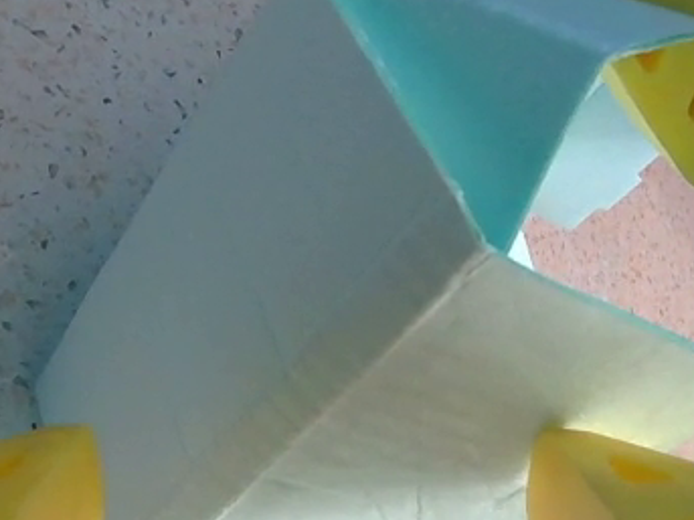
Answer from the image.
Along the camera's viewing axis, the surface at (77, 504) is 3 in out.
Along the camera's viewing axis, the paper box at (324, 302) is 3 in out.
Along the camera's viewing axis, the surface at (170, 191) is 5 in out.
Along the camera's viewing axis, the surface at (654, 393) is 4 in out.
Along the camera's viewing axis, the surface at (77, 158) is 7 in out.
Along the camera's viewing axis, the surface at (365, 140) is 3 in out.
